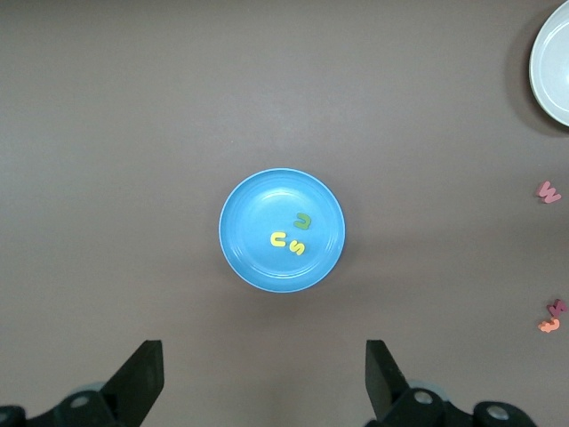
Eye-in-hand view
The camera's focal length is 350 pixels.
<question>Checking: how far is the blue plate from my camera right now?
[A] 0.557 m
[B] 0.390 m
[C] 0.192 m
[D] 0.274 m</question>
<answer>A</answer>
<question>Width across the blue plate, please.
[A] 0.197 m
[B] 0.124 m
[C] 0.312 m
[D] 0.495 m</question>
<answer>A</answer>
